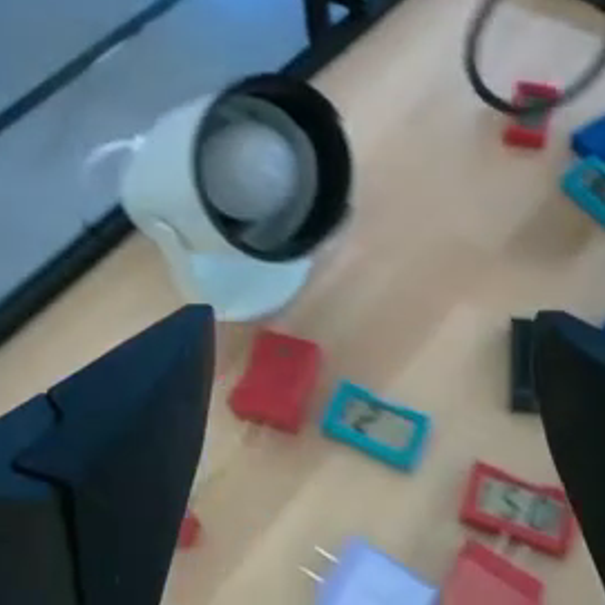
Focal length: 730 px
Input: Set the gripper width for the red plug block at pixel (269, 398): how wide is it?
Output: 4.5 centimetres.
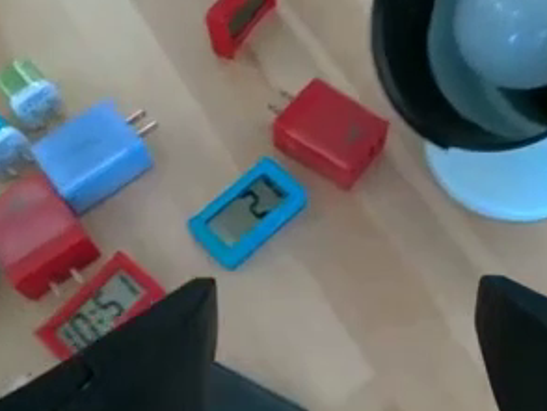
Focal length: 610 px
Input: Set the gripper width for the blue block at pixel (95, 157): how wide is it?
Output: 5.6 centimetres.
